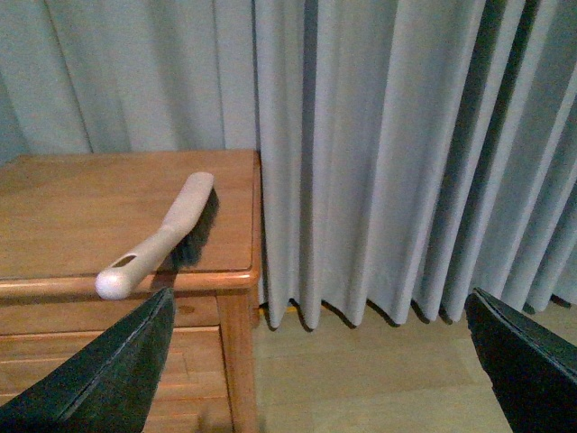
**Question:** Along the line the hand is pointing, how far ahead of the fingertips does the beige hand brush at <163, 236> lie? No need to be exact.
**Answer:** 22 cm forward.

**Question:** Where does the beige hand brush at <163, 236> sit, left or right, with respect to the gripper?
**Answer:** Left, that's it.

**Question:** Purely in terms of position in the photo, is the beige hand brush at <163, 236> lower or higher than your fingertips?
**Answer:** The beige hand brush at <163, 236> is higher in the photo.

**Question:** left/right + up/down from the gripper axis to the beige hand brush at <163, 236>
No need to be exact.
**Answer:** Shift 13 cm left and 12 cm down.

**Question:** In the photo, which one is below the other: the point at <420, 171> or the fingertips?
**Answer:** In the photo, the fingertips are below the point at <420, 171>.

